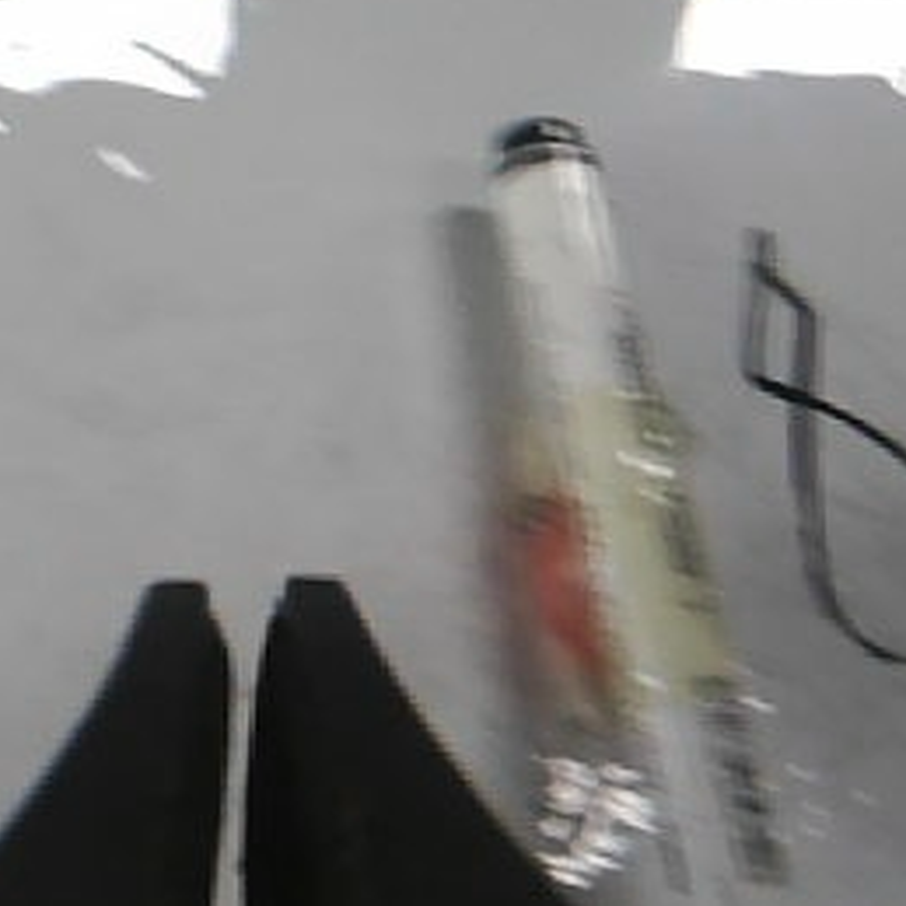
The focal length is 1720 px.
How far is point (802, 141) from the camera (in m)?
0.320
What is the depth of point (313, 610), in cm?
10.7
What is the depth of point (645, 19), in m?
0.309
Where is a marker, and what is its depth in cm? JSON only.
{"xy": [655, 834], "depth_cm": 23.3}
